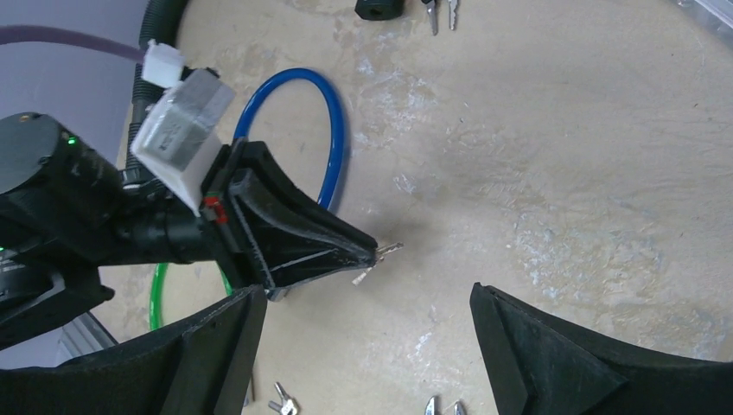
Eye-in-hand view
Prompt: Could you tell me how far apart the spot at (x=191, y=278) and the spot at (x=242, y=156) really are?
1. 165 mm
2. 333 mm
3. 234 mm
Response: 2. 333 mm

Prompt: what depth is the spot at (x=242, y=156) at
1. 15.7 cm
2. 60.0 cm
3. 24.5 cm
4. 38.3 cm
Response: 3. 24.5 cm

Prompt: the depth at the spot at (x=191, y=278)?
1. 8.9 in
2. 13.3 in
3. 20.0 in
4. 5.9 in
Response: 3. 20.0 in

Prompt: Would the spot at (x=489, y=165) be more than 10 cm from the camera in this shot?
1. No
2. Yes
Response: 2. Yes

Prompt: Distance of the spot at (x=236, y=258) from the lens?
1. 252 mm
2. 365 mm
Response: 1. 252 mm

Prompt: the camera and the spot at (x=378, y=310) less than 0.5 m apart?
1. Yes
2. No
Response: 1. Yes

